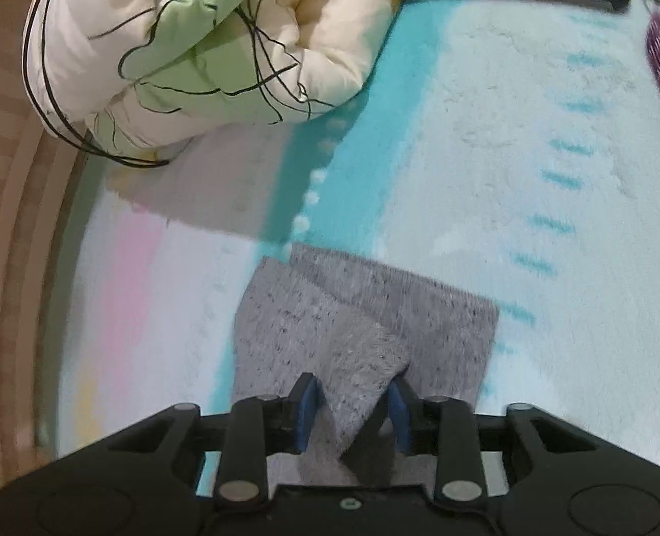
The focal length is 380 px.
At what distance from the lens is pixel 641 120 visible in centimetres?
12.9

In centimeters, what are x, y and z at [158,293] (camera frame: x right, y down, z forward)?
(-19.2, 2.5, 39.4)

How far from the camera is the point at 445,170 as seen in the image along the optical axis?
198 millimetres

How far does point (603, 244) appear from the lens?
0.136 metres

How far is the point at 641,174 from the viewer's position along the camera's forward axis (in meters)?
0.128

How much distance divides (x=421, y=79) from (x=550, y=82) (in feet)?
0.275

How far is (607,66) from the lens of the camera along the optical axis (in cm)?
14.3

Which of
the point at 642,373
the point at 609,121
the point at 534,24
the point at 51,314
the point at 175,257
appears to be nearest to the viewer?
the point at 642,373

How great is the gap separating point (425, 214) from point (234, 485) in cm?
17.3

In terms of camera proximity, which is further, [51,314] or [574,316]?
[51,314]

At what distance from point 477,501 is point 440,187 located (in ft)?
0.568

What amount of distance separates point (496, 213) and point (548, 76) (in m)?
0.090

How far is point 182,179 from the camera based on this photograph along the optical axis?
414 millimetres

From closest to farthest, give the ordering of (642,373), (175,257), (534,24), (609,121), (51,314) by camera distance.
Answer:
(642,373) < (609,121) < (534,24) < (175,257) < (51,314)

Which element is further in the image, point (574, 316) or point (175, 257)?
point (175, 257)

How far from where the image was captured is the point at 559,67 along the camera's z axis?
0.162 m

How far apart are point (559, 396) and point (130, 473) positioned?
0.519ft

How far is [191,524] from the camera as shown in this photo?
0.045 metres

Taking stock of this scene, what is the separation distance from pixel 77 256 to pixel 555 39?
932 mm

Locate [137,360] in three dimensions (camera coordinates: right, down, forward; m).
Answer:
(-0.233, 0.106, 0.403)

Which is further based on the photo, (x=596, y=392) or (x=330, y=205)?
(x=330, y=205)

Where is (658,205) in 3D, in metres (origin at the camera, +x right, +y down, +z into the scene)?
(0.145, -0.033, 0.120)

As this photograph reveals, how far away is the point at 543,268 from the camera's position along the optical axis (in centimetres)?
15.2
